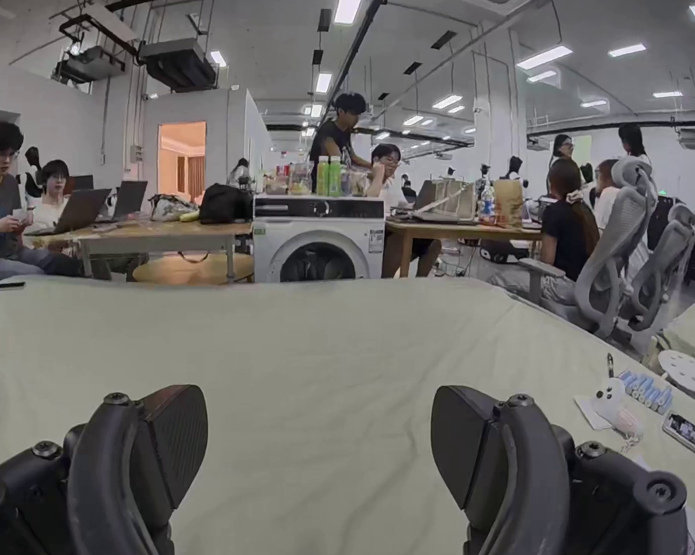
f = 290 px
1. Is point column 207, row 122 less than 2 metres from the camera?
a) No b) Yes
a)
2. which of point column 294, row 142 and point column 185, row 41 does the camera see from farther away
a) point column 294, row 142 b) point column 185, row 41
a)
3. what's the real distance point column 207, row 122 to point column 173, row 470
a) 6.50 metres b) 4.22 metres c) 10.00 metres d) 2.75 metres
a)
